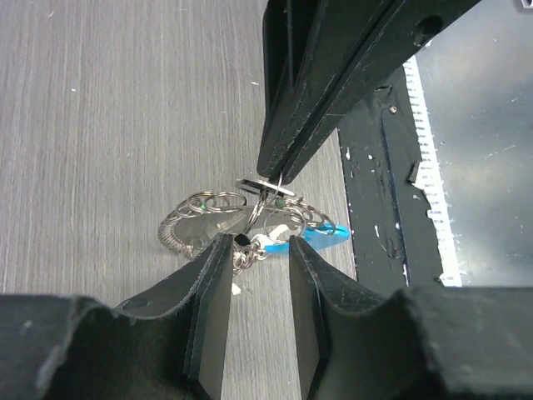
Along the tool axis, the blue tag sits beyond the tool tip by 1.2 inches.
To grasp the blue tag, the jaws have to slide right.
